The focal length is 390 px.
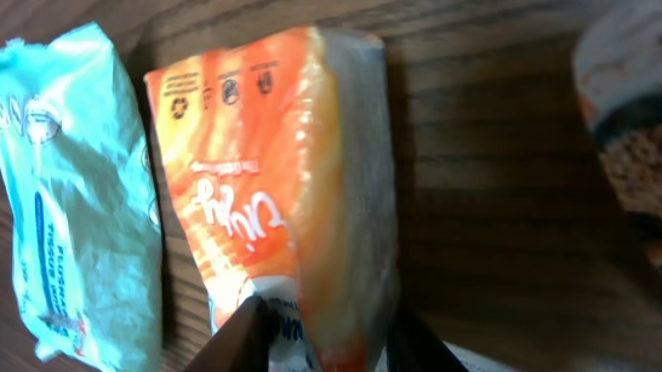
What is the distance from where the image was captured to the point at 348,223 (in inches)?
2.87

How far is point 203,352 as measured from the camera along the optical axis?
6.8cm

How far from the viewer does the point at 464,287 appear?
0.093 m

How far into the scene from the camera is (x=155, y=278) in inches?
5.46

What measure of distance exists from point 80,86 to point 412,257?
0.105 metres

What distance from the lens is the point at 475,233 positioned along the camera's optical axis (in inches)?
3.52

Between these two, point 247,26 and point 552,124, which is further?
point 247,26

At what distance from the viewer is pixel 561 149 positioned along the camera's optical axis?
0.078m

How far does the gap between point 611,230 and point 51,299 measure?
0.566 feet

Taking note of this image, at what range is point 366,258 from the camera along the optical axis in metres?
0.080

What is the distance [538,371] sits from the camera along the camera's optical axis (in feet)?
0.293

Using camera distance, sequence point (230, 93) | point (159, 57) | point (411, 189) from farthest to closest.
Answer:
1. point (159, 57)
2. point (411, 189)
3. point (230, 93)

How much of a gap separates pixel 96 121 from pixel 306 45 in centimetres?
8.6

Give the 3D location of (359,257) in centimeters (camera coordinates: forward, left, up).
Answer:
(7.7, -0.6, -1.4)

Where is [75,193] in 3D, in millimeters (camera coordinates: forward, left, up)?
(120, 77, -2)

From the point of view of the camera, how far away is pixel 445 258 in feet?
0.309

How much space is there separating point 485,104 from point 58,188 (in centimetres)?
12.1

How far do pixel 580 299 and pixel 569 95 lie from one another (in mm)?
43

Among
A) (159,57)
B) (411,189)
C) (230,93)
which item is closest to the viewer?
(230,93)

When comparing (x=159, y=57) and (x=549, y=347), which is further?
(x=159, y=57)

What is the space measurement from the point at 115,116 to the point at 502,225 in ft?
0.374

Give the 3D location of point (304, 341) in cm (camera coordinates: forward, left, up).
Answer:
(7.9, 0.5, -3.1)

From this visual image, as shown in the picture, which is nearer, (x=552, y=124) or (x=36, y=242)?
(x=552, y=124)
